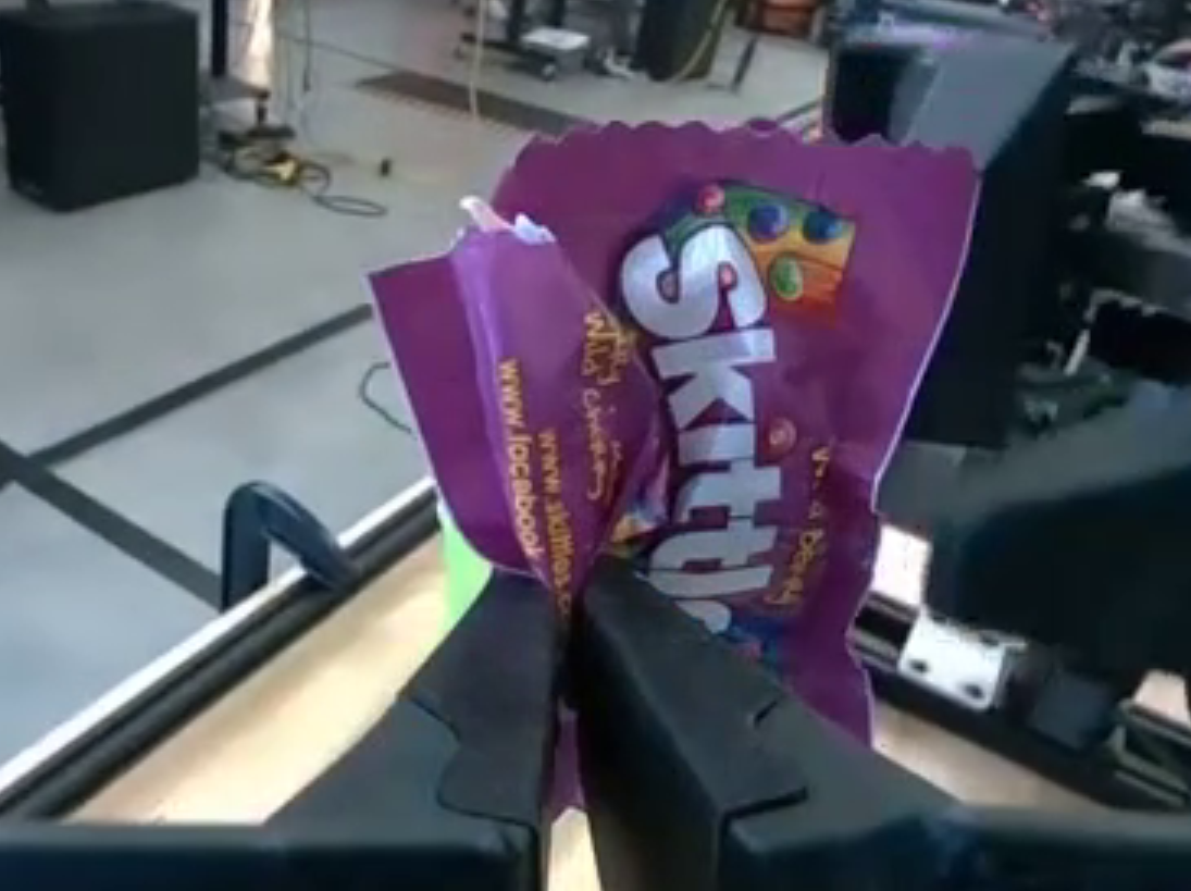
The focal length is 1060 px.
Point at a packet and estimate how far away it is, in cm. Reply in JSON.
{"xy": [664, 334], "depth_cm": 10.9}
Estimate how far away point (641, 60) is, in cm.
594.7
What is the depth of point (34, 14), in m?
3.292
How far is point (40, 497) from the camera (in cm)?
211.7
